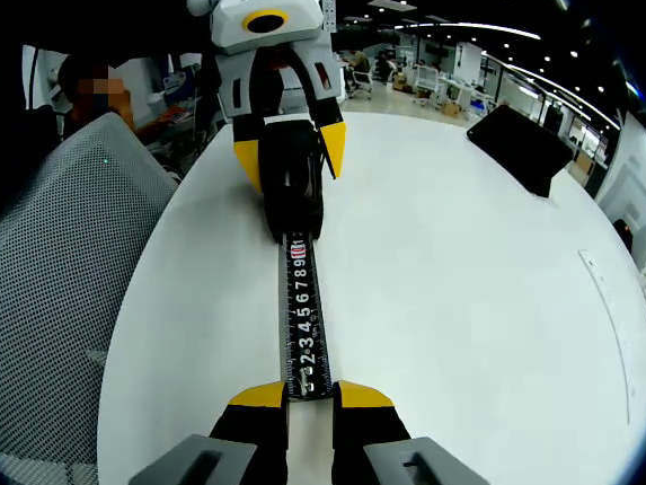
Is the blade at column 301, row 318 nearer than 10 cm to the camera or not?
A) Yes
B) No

B) No

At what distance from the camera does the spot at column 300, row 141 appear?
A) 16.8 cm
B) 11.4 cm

A) 16.8 cm

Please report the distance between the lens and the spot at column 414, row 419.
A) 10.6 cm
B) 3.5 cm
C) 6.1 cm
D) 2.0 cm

A) 10.6 cm

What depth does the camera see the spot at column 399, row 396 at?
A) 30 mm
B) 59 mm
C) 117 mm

C) 117 mm

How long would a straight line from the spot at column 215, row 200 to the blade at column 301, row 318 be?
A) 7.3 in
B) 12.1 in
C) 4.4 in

A) 7.3 in

